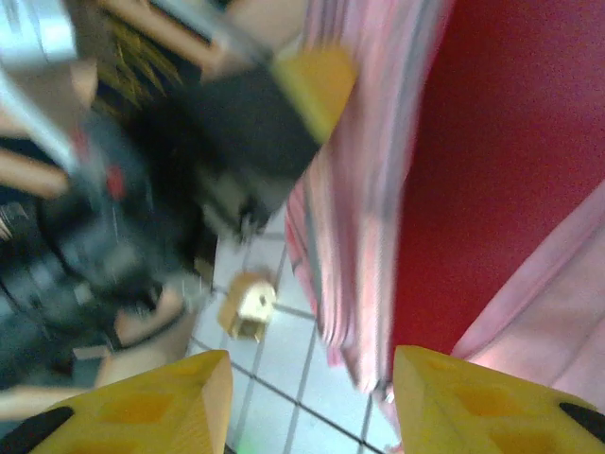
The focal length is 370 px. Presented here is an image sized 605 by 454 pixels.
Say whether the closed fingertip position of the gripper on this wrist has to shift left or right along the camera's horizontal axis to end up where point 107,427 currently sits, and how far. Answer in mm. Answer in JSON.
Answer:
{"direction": "left", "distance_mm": 33}

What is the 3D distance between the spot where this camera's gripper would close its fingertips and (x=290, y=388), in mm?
390

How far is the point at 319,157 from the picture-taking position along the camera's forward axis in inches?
6.23

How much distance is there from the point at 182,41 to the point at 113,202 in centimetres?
75.5

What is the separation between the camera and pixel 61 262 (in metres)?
0.13

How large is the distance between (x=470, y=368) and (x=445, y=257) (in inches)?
8.73

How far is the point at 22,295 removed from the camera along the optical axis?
0.13 metres

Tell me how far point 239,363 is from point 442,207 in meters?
0.39

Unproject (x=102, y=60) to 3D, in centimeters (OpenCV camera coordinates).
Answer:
(-7.8, -6.7, 14.5)

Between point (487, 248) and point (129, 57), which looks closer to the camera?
point (487, 248)

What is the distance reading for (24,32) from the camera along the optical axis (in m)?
0.12

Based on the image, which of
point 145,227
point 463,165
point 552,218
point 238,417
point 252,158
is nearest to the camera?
point 145,227

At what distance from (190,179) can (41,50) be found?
0.199 feet

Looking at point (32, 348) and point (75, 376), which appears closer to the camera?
point (32, 348)

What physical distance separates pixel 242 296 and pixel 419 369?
0.44 metres

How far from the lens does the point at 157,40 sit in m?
0.71

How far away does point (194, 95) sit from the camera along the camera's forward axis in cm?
12.5

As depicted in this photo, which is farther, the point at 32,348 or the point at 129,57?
the point at 129,57

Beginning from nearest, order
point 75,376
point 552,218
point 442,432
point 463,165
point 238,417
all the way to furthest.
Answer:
point 442,432
point 552,218
point 463,165
point 238,417
point 75,376

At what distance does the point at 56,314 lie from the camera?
0.459ft

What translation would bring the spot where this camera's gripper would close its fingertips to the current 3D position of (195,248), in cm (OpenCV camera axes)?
(-3.8, -2.9, 3.3)

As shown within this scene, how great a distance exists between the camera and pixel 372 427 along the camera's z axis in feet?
1.16

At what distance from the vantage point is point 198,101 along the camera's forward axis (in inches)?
4.97

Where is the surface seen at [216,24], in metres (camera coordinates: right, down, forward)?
(-0.176, -0.428, 0.766)

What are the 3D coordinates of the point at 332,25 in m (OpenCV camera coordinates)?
(0.012, -0.081, 0.146)

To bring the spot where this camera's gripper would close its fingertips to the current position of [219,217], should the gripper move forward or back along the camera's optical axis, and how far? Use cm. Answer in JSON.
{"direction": "forward", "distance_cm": 5.1}
